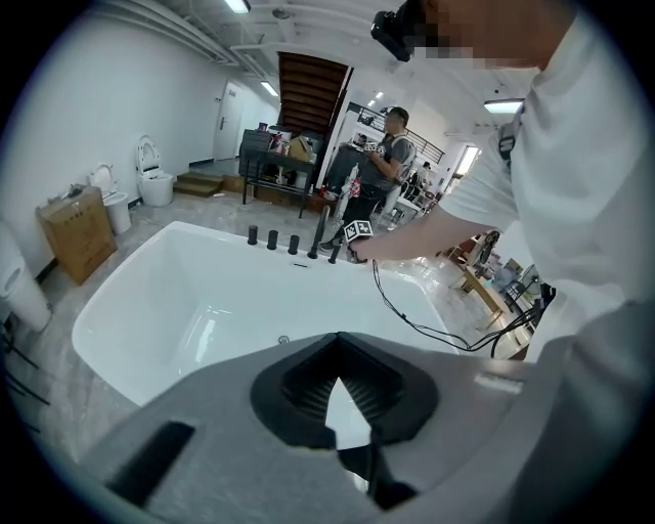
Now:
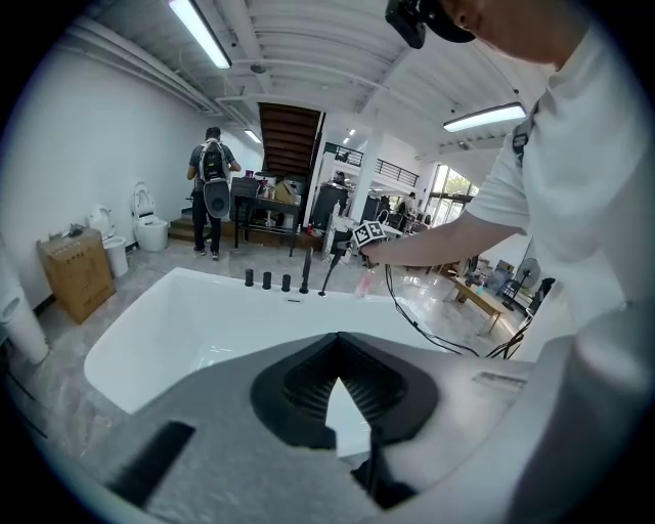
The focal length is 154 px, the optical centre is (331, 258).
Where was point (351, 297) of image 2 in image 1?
[361, 268]
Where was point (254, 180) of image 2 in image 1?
[267, 134]
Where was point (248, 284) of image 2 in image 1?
[251, 242]
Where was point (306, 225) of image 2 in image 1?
[319, 186]
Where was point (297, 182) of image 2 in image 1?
[314, 139]
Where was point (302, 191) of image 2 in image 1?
[318, 150]
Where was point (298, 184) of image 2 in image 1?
[315, 142]
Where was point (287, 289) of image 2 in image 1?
[294, 251]
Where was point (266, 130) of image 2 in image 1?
[285, 82]
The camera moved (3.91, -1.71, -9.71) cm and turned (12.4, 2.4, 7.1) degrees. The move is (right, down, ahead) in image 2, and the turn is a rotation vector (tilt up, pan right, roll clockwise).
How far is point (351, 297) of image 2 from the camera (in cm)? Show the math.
In image 1: (361, 268)
Lens distortion: small
With the camera's turn undone = (361, 268) rotated by (-12.4, -2.4, -7.1) degrees = (358, 299)
Disparity in x = 358 - 351 = 7 px, too small to triangulate
Depth ≈ 90.7 cm
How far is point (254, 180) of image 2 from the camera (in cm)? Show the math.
In image 1: (267, 134)
Lens distortion: too large to triangulate
Depth ≈ 252.4 cm
